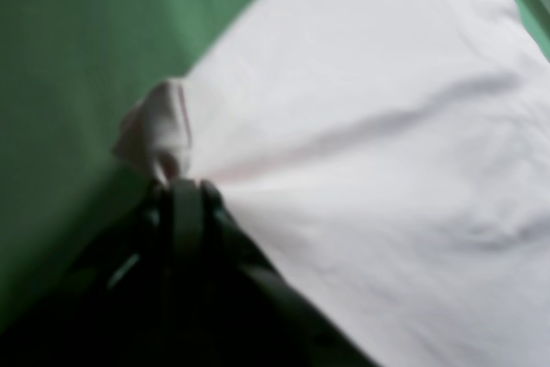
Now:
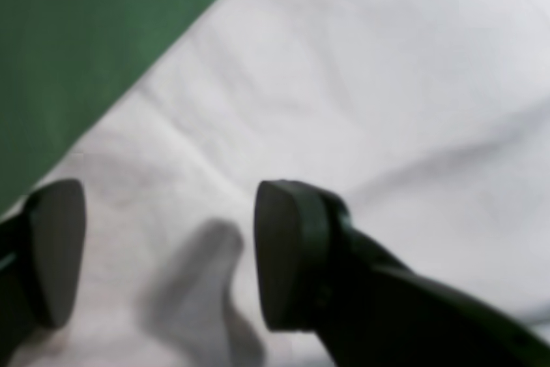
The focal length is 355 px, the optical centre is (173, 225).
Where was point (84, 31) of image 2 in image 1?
[109, 82]
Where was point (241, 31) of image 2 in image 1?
[212, 76]
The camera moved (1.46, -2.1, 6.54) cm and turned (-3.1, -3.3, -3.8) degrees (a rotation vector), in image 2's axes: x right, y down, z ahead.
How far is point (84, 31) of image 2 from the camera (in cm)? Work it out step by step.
Same point in image 1: (109, 82)
Lens distortion: small
Corrected for the turn = (109, 82) rotated by (3.1, 3.3, 3.8) degrees = (139, 57)
Disparity in x = 139 - 84 = 55 px
Pixels from centre = 139 - 173 = -34 px
Depth = (focal length * move right - pixels from centre * move ahead) / disparity = (355 * 1.46 - (-34) * 6.54) / 55 = (518.3 - (-222.36)) / 55 = 740.66 / 55 = 13.5 cm
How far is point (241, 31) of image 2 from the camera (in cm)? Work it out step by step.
Same point in image 1: (212, 76)
Lens distortion: small
Corrected for the turn = (212, 76) rotated by (3.1, 3.3, 3.8) degrees = (245, 55)
Disparity in y = 55 - 31 = 24 px
Pixels from centre = 55 - 225 = -170 px
Depth = (focal length * move down - pixels from centre * move ahead) / disparity = (355 * (-2.1) - (-170) * 6.54) / 24 = (-745.5 - (-1111.8)) / 24 = 366.3 / 24 = 15.3 cm
